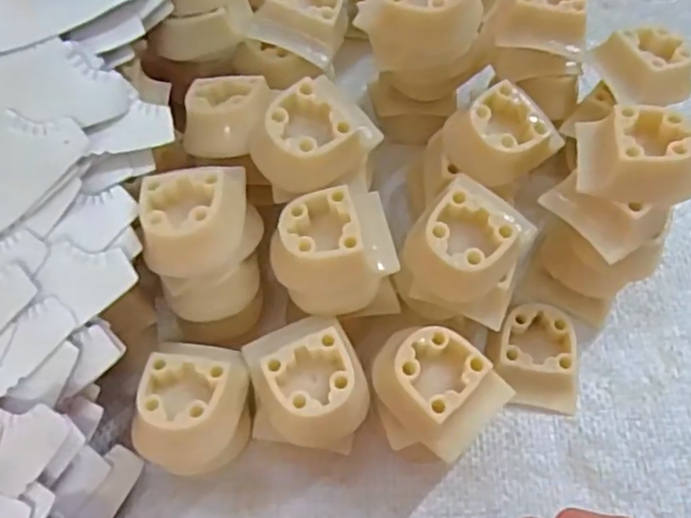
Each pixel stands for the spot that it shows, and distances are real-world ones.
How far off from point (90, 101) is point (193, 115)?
4.2 centimetres

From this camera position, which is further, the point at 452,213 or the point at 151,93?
the point at 151,93

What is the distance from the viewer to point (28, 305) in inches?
8.97

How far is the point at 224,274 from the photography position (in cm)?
25.4

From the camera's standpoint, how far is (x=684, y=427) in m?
0.268

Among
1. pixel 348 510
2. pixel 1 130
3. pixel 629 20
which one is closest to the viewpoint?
pixel 1 130

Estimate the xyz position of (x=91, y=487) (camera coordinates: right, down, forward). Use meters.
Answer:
(-0.095, 0.085, 0.246)

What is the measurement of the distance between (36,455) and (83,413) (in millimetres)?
24

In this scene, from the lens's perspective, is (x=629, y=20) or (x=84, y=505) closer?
(x=84, y=505)

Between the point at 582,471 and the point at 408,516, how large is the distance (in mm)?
71

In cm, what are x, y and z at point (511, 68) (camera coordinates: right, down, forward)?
(7.4, -8.5, 29.6)

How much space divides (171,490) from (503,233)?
0.537 feet

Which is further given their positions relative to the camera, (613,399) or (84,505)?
(613,399)

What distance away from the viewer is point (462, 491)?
0.259 meters

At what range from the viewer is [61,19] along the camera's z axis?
0.243m

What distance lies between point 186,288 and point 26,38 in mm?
108

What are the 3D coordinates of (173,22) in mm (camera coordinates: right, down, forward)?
(-73, -100, 278)

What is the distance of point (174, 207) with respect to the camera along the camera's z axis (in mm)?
246

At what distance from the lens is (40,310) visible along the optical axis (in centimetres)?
22.9

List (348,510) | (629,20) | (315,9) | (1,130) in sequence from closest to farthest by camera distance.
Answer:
1. (1,130)
2. (348,510)
3. (315,9)
4. (629,20)

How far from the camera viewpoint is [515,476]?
0.261 metres

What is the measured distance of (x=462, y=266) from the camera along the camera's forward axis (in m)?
0.238
